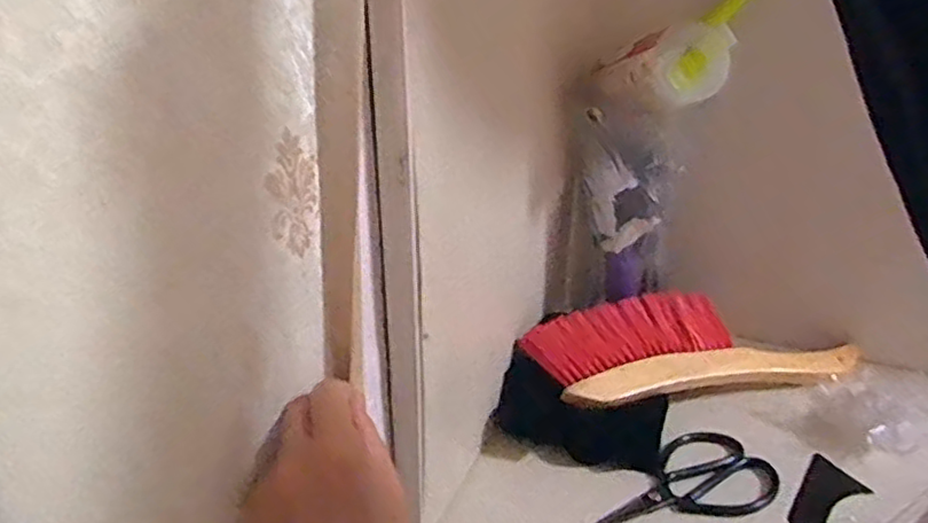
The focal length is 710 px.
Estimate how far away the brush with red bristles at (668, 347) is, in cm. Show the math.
Opposite edges: (554, 380), (855, 347)
True span: about 30.7 cm
Span in the image = sqrt((855 - 554)^2 + (380 - 347)^2) = 303 px
Depth = focal length * true span / span in the image = 710 * 30.7 / 303 = 71.9 cm
